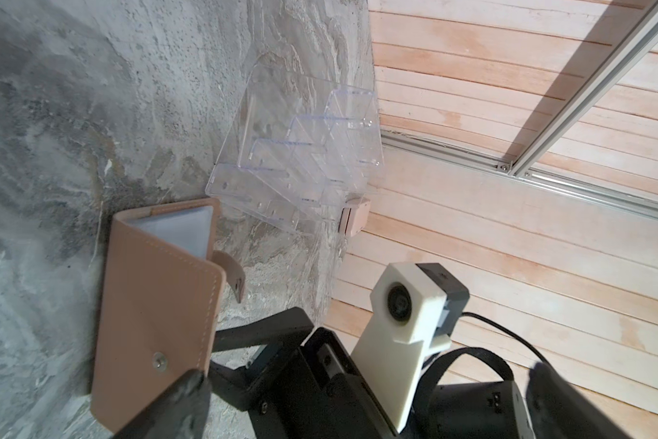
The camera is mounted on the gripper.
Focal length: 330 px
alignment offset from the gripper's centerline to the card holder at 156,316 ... left: 10.3 centimetres and down: 3.3 centimetres
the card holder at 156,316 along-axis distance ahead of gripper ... 5.4 centimetres
